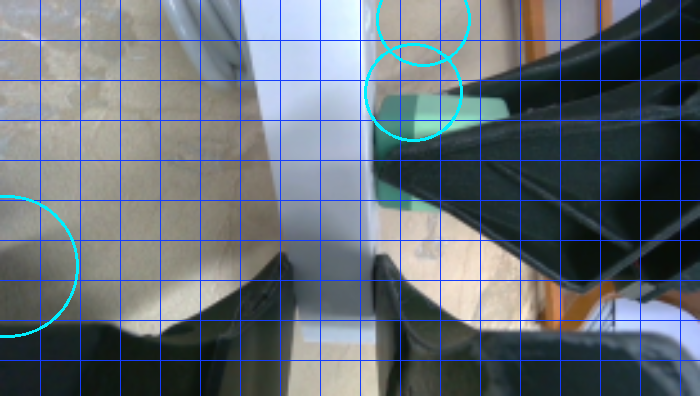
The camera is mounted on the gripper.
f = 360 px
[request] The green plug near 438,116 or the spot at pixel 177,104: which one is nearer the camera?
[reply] the green plug near 438,116
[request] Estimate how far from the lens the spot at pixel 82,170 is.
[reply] 130 mm
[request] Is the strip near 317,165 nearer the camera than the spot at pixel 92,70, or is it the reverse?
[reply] the strip near 317,165
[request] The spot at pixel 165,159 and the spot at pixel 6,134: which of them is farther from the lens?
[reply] the spot at pixel 165,159
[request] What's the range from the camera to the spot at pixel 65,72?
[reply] 124 mm
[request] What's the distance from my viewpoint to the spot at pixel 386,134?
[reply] 122 mm
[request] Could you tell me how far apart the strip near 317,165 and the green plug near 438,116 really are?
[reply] 45 mm
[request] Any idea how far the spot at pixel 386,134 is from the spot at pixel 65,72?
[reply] 116 mm
